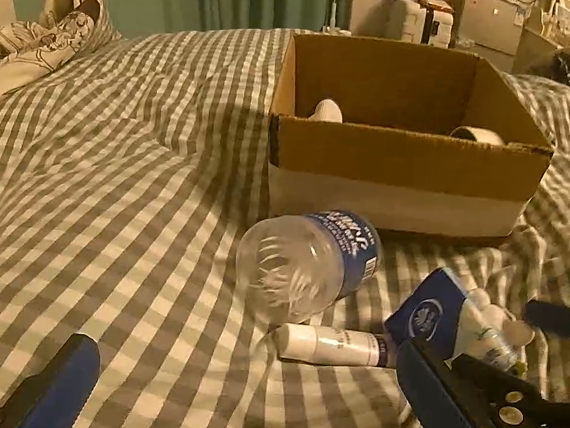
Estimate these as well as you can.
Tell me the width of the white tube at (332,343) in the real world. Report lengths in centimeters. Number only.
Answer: 2.2
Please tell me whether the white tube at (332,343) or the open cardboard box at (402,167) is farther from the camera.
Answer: open cardboard box
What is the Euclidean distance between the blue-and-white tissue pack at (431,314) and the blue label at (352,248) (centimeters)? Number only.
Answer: 6.3
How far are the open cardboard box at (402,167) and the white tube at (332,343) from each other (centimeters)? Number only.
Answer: 12.3
